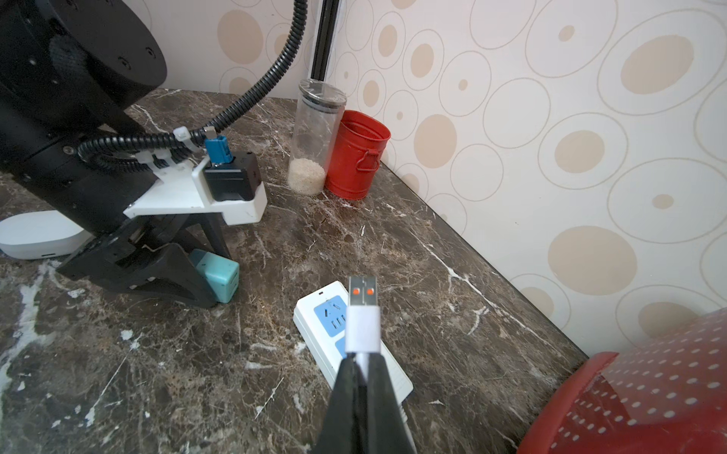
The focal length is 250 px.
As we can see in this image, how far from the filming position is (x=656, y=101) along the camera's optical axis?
0.317 meters

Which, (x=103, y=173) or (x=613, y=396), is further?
(x=613, y=396)

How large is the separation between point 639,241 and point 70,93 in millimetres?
587

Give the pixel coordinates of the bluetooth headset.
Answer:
(35, 235)

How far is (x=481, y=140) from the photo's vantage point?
18.94 inches

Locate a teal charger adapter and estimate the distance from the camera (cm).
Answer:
(218, 275), 24.2 cm

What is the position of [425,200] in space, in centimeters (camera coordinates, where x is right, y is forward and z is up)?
(14.6, 59.4, 5.4)

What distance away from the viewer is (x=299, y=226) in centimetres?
37.7

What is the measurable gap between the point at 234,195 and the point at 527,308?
0.456 meters

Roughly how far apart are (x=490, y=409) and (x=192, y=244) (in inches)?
14.27

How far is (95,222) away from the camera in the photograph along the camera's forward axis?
17.9 centimetres

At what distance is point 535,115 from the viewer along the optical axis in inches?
16.16

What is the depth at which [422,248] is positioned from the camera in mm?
436

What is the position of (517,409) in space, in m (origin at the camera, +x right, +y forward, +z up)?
(0.176, 0.289, -0.195)

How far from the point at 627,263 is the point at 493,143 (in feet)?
0.850

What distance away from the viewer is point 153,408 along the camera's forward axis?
0.636 ft

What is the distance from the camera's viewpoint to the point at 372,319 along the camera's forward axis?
0.099 m

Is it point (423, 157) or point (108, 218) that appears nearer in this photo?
point (108, 218)

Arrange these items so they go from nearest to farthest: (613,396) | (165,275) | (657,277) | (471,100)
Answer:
(165,275) < (613,396) < (657,277) < (471,100)
